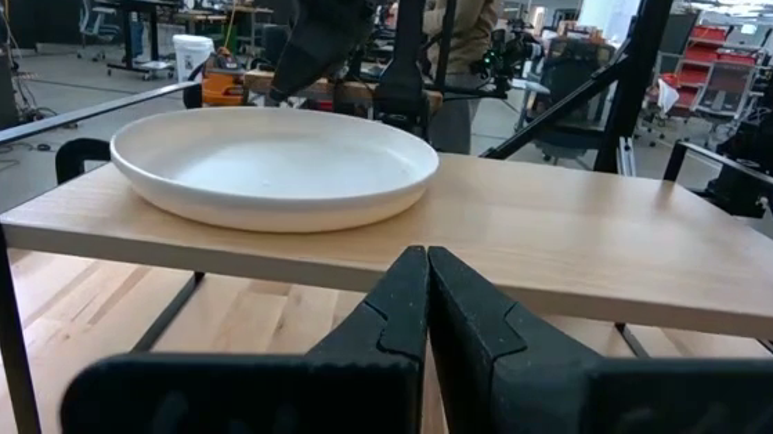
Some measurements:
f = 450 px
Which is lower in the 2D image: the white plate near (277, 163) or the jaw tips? the jaw tips
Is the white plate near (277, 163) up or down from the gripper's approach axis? down
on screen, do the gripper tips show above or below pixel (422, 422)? above
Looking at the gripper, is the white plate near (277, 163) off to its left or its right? left
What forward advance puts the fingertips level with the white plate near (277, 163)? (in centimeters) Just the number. 19.3
